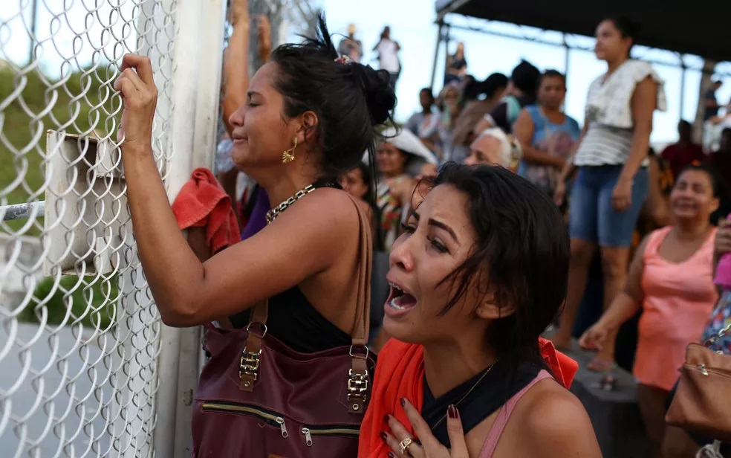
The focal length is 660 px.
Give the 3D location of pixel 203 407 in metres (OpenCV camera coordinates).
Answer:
(-0.41, 0.45, 1.68)

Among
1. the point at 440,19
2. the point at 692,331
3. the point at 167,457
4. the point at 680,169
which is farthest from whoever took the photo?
the point at 440,19

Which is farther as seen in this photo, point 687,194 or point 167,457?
point 687,194

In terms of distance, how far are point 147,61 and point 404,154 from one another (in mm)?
3797

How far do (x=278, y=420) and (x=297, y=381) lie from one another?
0.34ft

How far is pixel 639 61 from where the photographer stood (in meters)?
3.77

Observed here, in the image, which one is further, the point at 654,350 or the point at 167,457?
the point at 654,350

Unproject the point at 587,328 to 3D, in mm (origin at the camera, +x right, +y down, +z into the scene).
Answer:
(1489, 666, 4457)

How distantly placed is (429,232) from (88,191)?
728 millimetres

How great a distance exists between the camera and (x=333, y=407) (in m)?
1.63

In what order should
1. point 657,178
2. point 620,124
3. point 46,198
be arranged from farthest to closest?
point 657,178 > point 620,124 > point 46,198

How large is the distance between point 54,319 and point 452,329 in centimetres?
561

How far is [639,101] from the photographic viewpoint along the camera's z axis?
3715 millimetres

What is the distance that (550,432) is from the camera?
1.26 metres

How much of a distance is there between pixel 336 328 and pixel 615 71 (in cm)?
288

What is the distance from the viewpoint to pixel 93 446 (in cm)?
163

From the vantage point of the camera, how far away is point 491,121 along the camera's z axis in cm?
473

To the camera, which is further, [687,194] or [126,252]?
[687,194]

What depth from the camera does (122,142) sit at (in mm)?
1408

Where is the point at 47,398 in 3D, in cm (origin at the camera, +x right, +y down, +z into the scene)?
(-63, 34, 132)

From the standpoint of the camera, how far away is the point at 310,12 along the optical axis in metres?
4.62

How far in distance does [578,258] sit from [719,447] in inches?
77.3

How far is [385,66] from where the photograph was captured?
25.6 feet
